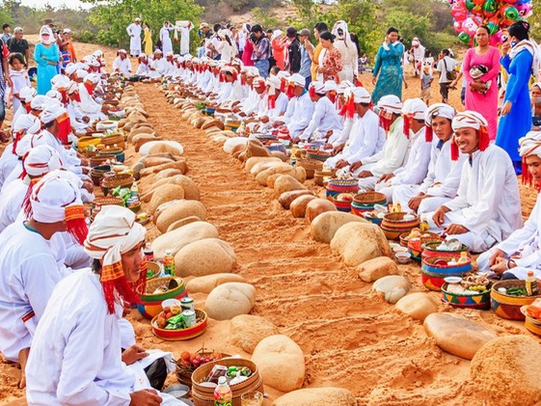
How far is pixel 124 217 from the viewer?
9.79 feet

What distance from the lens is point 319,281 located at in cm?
572

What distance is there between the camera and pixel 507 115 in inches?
329

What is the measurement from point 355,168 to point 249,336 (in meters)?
4.82

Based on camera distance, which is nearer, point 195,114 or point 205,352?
point 205,352

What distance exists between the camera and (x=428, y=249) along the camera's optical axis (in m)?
5.63

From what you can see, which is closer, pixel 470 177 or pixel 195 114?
pixel 470 177

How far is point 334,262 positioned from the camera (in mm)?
6113

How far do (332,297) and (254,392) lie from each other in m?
1.78

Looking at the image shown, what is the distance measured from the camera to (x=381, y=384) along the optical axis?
4076 millimetres

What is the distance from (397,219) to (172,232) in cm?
226

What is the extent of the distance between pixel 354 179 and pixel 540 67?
278 cm

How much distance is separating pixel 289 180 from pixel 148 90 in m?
16.6

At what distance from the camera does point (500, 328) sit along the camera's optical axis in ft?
15.2

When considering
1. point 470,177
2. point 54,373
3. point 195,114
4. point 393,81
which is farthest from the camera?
point 195,114

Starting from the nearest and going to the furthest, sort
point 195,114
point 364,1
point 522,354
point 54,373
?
point 54,373
point 522,354
point 195,114
point 364,1

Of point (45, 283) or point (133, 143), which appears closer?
point (45, 283)

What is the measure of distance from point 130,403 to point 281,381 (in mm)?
1174

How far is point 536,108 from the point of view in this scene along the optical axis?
8530mm

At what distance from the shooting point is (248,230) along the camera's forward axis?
7275 millimetres

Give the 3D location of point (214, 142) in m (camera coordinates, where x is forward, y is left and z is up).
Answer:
(12.20, 1.02, 1.11)

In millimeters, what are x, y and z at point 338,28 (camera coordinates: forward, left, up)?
(12309, -1260, 3257)

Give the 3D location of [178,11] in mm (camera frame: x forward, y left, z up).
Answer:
(33479, 4593, 9639)
